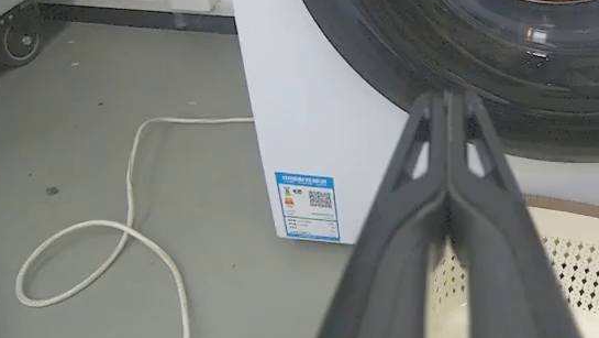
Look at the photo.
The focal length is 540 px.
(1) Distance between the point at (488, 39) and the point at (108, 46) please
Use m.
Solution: 0.99 m
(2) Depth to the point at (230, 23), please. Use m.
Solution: 1.21 m
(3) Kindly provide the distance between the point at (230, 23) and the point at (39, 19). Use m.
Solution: 0.37 m
